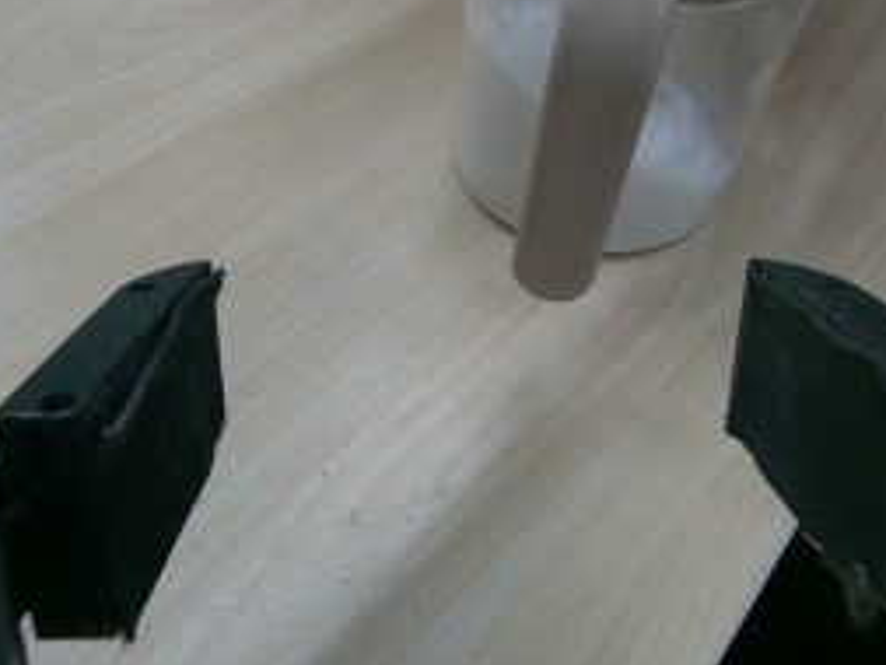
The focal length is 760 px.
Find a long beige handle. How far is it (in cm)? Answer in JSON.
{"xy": [618, 8], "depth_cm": 12.2}
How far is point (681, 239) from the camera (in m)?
0.20
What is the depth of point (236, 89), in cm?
24.2
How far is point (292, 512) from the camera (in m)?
0.15
